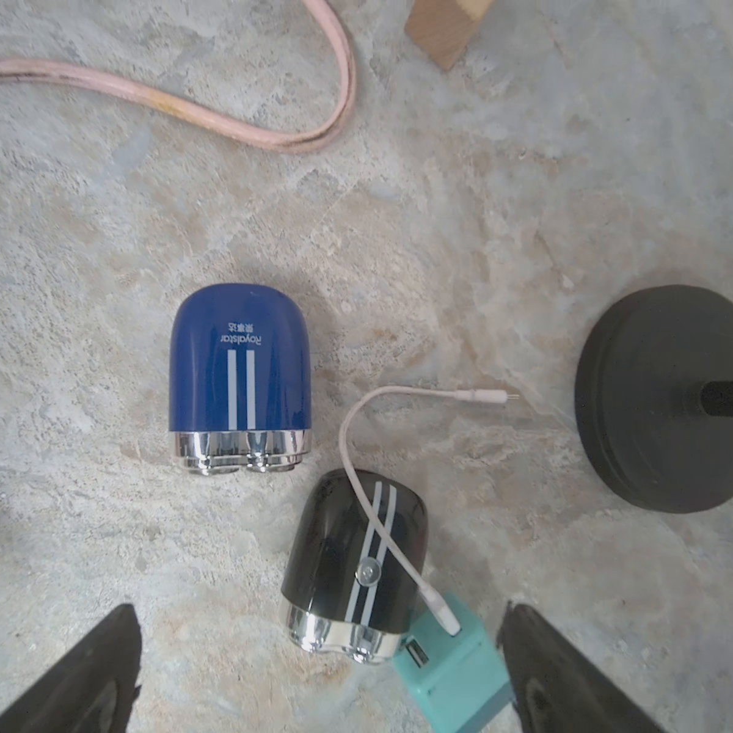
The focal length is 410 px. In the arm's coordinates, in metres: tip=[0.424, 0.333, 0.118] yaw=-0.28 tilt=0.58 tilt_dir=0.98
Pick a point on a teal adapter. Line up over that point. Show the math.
Teal adapter: pixel (451, 667)
Going straight down, the gripper lands at: (281, 525)
Offset right in the picture ≈ 0.067 m
Offset up in the picture ≈ -0.047 m
Picture right, in the arm's axes = (cos(yaw), sin(yaw)) = (cos(-0.28), sin(-0.28)) = (0.961, -0.276)
Picture up, in the arm's axes = (-sin(yaw), cos(yaw)) = (0.276, 0.961)
Move = offset right * picture right + offset up * picture up = 0.067 * (0.961, -0.276) + (-0.047) * (0.276, 0.961) = (0.051, -0.064) m
Goal = tip + move = (0.424, 0.333) + (0.051, -0.064) = (0.475, 0.269) m
Length of the move = sqrt(0.051^2 + (-0.064)^2) = 0.082 m
Lined up already (within 0.02 m)? 0.082 >= 0.02, so no
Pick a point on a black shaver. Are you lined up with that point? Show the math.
Black shaver: pixel (355, 558)
Going straight down, the gripper lands at: (281, 525)
Offset right in the picture ≈ 0.027 m
Offset up in the picture ≈ -0.006 m
Picture right, in the arm's axes = (cos(yaw), sin(yaw)) = (cos(-0.28), sin(-0.28)) = (0.961, -0.276)
Picture up, in the arm's axes = (-sin(yaw), cos(yaw)) = (0.276, 0.961)
Move = offset right * picture right + offset up * picture up = 0.027 * (0.961, -0.276) + (-0.006) * (0.276, 0.961) = (0.024, -0.013) m
Goal = tip + move = (0.424, 0.333) + (0.024, -0.013) = (0.448, 0.320) m
Length of the move = sqrt(0.024^2 + (-0.013)^2) = 0.027 m
Lined up (within 0.02 m)? 0.027 >= 0.02, so no
